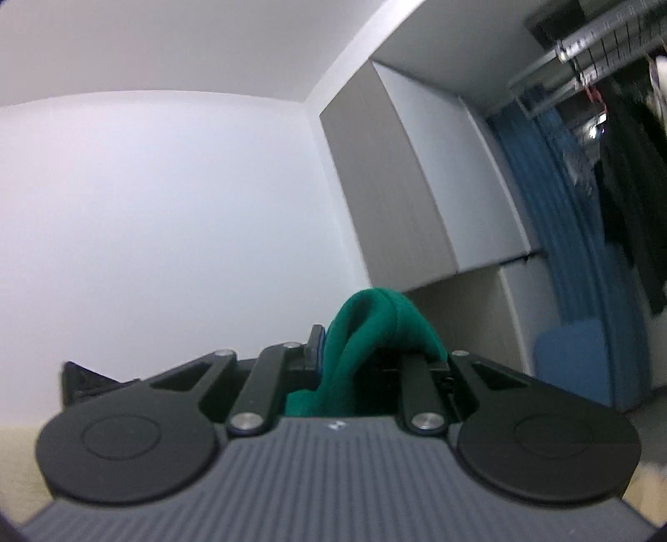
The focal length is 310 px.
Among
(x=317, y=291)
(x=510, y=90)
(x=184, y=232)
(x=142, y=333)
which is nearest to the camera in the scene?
(x=142, y=333)

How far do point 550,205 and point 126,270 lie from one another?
2.633 metres

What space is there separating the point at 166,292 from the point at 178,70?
1126mm

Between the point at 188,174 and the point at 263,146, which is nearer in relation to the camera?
the point at 188,174

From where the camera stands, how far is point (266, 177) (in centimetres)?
144.0

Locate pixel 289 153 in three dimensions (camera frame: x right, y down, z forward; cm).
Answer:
(-25.6, -58.4, 157.1)

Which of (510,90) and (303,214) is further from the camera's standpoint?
(510,90)

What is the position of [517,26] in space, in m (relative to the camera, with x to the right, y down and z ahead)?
(1.104, -1.460, 1.259)

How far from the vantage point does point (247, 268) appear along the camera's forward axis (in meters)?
1.242

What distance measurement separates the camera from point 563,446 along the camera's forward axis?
4.0 cm

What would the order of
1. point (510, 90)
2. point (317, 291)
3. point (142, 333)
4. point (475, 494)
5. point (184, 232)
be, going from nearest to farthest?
1. point (475, 494)
2. point (142, 333)
3. point (184, 232)
4. point (317, 291)
5. point (510, 90)

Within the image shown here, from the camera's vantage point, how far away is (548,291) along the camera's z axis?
5.864 ft

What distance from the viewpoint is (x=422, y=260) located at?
1.248m

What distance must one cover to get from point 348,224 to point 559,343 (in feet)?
4.015

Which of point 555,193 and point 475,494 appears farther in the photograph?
point 555,193

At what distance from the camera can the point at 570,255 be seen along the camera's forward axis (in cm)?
183.4

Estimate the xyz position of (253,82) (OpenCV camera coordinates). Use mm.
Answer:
(-475, -1014, 1495)

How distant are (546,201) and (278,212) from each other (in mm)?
1959

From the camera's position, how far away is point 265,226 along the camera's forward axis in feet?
4.444

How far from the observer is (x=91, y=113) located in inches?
40.32

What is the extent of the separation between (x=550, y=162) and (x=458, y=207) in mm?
1349

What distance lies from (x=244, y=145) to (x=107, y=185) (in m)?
0.703

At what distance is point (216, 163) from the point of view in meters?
1.321
